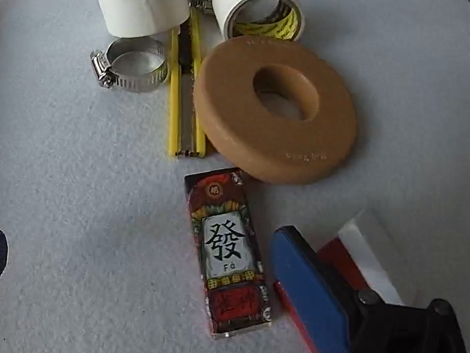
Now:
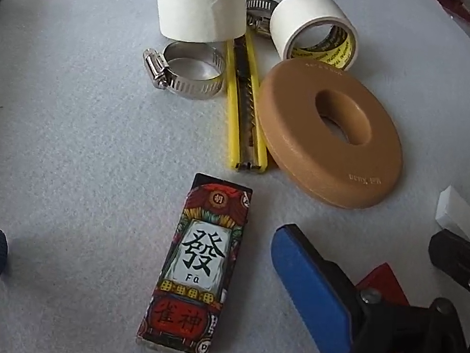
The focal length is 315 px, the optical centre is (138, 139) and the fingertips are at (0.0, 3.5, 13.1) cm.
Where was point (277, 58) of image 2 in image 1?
[220, 39]
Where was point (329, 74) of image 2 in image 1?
[272, 48]
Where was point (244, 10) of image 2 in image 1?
out of view
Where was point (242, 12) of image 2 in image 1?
out of view
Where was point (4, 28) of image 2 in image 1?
out of view
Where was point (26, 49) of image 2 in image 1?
out of view
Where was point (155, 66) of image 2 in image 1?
[100, 67]
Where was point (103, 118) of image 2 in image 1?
[57, 122]
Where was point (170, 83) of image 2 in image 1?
[114, 81]
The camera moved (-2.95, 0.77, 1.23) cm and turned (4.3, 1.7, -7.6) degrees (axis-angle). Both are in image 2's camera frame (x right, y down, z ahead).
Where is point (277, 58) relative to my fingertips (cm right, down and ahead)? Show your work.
Same point in image 1: (220, 39)
Lens distortion: too large to triangulate
Depth ≈ 17.5 cm
Right of the camera ≈ 8.6 cm
Down from the camera ≈ -5.0 cm
Offset = (right, down, depth) − fingertips = (8.6, -5.0, 17.5) − (0.0, 3.5, 13.1) = (8.6, -8.5, 4.4) cm
Between the fingers? no
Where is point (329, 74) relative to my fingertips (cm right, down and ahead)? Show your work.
Same point in image 1: (272, 48)
Lens distortion: too large to triangulate
Depth ≈ 13.9 cm
Right of the camera ≈ 9.9 cm
Down from the camera ≈ -3.4 cm
Offset = (right, down, depth) − fingertips = (9.9, -3.4, 13.9) − (0.0, 3.5, 13.1) = (9.9, -6.9, 0.8) cm
Between the fingers? no
